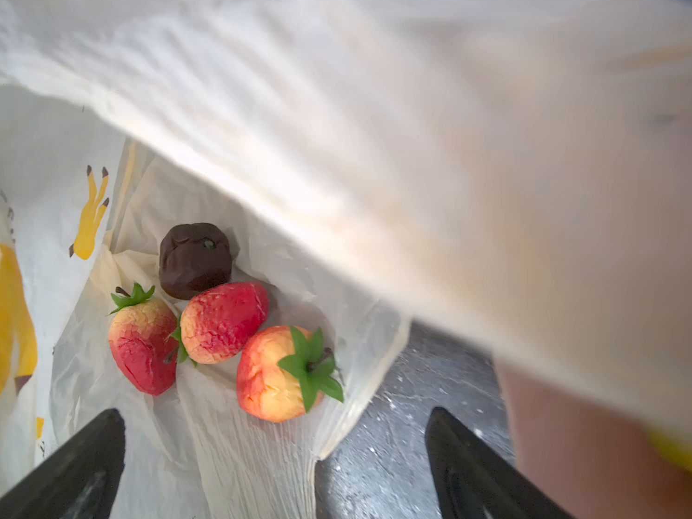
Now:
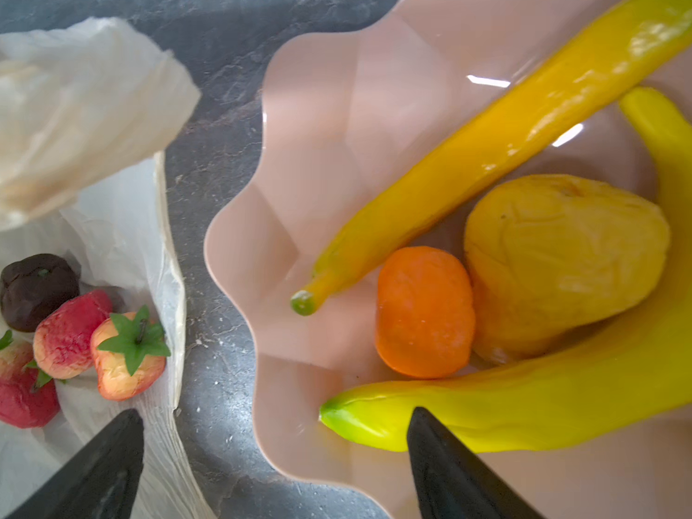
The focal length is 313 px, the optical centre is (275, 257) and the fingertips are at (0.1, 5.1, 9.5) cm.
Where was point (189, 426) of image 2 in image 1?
[321, 481]
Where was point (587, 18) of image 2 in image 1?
out of view
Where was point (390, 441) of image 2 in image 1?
out of view
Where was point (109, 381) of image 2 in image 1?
[270, 401]
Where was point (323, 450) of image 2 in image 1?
out of view
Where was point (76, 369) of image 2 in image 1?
[215, 359]
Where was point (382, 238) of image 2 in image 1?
out of view
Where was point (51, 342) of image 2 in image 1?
[204, 323]
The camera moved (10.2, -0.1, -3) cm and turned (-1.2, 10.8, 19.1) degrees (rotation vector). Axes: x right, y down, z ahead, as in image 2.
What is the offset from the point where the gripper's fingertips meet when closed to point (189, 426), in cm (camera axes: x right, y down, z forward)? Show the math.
In image 1: (321, 481)
Lens distortion: small
Without the rotation = (321, 481) rotated by (1.2, -10.8, -19.1) degrees = (329, 448)
Disparity in x = 329 − 189 = 140 px
Pixels from centre = 329 − 275 = 54 px
Depth = (focal length × move right − pixels from centre × move ahead) ÷ disparity = (313 × 10.2 − 54 × (-3)) ÷ 140 = (3192.6 − (-162)) ÷ 140 = 3354.6 ÷ 140 = 24.0 cm
Right of the camera ≈ -6.6 cm
Down from the camera ≈ 12.2 cm
From the fingertips = (right, down, depth) − fingertips = (-6.6, 12.2, 24.0) − (0.1, 5.1, 9.5) = (-6.7, 7.1, 14.5) cm
Between the fingers? no
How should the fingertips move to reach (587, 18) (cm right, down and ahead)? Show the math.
In image 1: out of view, so can't triangulate
Depth ≈ 13.6 cm
Right of the camera ≈ 13.7 cm
Down from the camera ≈ -9.7 cm
From the fingertips = (right, down, depth) − fingertips = (13.7, -9.7, 13.6) − (0.1, 5.1, 9.5) = (13.6, -14.8, 4.1) cm
Between the fingers? no
